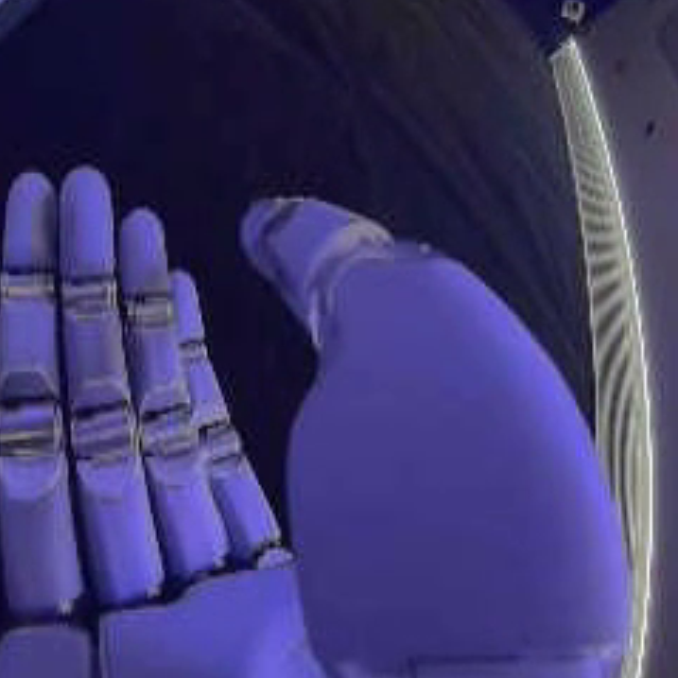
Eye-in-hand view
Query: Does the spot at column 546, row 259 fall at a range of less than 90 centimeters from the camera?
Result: No.
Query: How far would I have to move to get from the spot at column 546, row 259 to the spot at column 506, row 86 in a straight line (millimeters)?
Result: It's about 681 millimeters.
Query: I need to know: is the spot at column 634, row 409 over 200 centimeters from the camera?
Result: No.
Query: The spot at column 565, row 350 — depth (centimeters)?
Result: Roughly 133.1 centimeters from the viewpoint.
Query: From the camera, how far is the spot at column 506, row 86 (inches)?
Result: It's 59.6 inches away.
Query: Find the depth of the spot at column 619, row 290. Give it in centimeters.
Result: About 150.7 centimeters from the camera.
